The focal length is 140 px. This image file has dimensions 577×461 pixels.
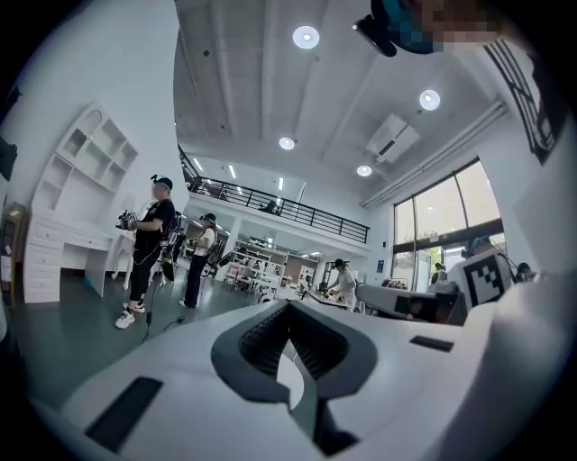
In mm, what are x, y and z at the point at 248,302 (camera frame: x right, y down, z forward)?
(-950, 1721, 3056)

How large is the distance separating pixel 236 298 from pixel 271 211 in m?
3.598

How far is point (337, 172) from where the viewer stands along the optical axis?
19.004 ft

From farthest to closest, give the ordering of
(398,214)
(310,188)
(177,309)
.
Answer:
(310,188), (398,214), (177,309)

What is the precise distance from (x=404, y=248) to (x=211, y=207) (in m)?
7.130

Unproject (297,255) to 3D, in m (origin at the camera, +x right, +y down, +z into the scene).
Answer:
(0.586, 1.194, 7.227)

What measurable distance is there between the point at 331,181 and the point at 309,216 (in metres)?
2.088

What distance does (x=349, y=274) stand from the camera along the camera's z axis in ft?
8.441

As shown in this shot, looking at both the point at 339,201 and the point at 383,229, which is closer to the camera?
the point at 383,229

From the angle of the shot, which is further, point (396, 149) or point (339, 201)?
point (339, 201)

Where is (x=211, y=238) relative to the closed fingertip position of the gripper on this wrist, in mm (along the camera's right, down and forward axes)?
(-1171, 23, 1819)

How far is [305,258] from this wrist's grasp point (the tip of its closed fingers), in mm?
7319

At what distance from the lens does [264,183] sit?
777.7 cm

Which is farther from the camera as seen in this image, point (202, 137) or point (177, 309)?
point (202, 137)

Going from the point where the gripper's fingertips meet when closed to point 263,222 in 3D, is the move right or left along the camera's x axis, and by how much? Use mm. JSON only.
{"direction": "left", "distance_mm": 858}

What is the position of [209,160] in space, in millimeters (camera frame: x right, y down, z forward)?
(-4478, -4212, 6680)

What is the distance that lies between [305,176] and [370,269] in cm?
472.4

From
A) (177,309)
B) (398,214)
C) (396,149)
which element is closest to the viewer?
(177,309)

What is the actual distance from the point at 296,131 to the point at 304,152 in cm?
109.0

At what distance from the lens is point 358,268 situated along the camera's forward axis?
17.545ft

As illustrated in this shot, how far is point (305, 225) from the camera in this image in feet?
16.115

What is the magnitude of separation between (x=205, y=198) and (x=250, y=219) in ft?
6.838

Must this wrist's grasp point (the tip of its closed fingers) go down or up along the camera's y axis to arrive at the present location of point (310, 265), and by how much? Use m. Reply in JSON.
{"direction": "down", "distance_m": 1.687}

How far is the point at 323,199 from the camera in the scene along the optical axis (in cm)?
596.0

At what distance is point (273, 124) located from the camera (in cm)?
463.6

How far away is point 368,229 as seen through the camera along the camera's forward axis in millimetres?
5499

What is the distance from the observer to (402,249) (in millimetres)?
3769
